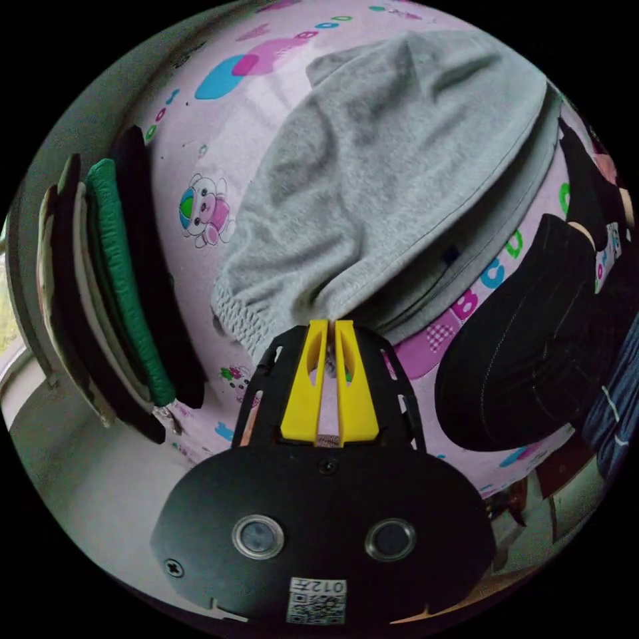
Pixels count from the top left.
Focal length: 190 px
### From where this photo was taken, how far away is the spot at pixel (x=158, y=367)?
The spot at pixel (x=158, y=367) sits 10.5 inches from the camera.

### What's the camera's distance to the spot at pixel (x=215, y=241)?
The camera sees the spot at pixel (x=215, y=241) at a depth of 9.1 inches.

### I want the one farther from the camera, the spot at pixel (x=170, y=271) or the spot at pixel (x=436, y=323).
Between the spot at pixel (x=170, y=271) and the spot at pixel (x=436, y=323), the greater distance from the camera belongs to the spot at pixel (x=170, y=271).

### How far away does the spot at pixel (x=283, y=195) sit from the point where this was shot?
Measured from the camera, the spot at pixel (x=283, y=195) is 7.1 inches away.

